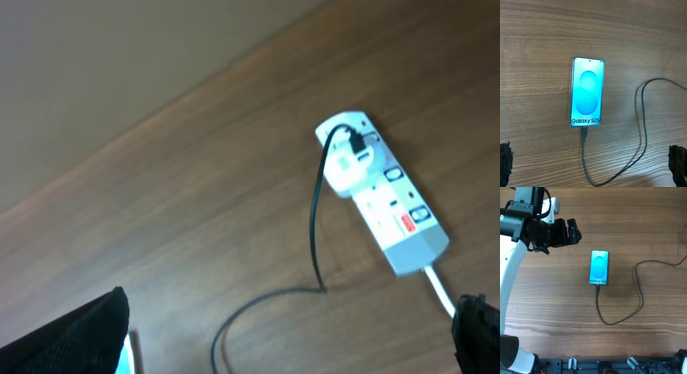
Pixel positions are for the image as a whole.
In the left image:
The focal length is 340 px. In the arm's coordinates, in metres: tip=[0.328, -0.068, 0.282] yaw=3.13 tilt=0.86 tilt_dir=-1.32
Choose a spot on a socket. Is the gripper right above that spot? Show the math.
Socket: pixel (394, 203)
Going straight down, the gripper lands at: (372, 321)
Error right in the picture ≈ 0.036 m
Error up in the picture ≈ 0.120 m
Picture right, in the arm's axes = (cos(yaw), sin(yaw)) = (cos(3.13), sin(3.13)) = (-1.000, 0.012)
Picture up, in the arm's axes = (-sin(yaw), cos(yaw)) = (-0.012, -1.000)
Move = error right × picture right + error up × picture up = 0.036 × (-1.000, 0.012) + 0.120 × (-0.012, -1.000) = (-0.037, -0.120) m
Goal = tip + move = (0.328, -0.068) + (-0.037, -0.120) = (0.291, -0.188) m
Length of the move = √((-0.037)² + (-0.120)²) = 0.126 m
Lined up (within 0.02 m)? 0.126 ≥ 0.02, so no
